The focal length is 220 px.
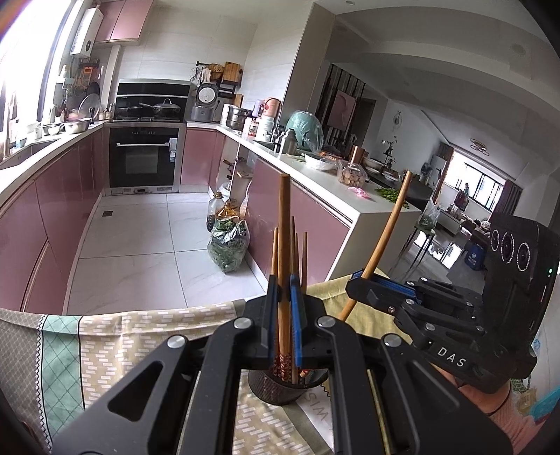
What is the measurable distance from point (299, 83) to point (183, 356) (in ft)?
6.374

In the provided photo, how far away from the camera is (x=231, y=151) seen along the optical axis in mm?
1785

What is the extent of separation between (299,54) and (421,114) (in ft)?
14.956

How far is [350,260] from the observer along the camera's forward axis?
2.735ft

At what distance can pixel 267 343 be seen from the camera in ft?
0.239

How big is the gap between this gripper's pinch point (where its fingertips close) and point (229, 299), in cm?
122.8

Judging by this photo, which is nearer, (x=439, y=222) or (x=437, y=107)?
(x=437, y=107)

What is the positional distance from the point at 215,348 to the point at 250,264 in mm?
1488

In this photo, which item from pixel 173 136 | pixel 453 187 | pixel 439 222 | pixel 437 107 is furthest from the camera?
pixel 453 187

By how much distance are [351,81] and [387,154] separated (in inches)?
76.89

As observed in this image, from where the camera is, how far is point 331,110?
10.631 ft

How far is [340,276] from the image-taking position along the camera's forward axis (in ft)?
2.834

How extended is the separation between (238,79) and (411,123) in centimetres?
435.1

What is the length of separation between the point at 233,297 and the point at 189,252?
20.12 inches

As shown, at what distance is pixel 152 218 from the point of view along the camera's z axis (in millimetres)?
1691

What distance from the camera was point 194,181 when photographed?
227.5 cm

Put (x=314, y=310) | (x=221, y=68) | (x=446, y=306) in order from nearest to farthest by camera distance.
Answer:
(x=314, y=310), (x=446, y=306), (x=221, y=68)

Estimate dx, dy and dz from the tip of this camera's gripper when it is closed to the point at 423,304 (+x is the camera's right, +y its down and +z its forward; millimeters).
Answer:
(118, 30, 12)

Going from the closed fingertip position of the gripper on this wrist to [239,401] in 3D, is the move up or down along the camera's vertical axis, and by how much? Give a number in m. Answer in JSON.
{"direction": "down", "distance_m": 0.197}

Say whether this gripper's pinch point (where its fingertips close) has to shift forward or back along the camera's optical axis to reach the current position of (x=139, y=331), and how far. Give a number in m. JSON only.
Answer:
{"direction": "forward", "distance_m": 0.107}

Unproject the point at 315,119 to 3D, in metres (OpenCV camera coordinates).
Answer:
(0.269, -0.856, 1.571)

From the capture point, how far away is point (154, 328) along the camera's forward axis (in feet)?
0.838

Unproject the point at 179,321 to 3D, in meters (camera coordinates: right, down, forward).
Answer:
(-0.159, 0.148, 0.282)

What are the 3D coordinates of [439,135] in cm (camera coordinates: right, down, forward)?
(482.9, -278.0, 491.2)

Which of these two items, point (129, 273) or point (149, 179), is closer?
point (129, 273)

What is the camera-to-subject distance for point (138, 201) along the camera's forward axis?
6.082 ft
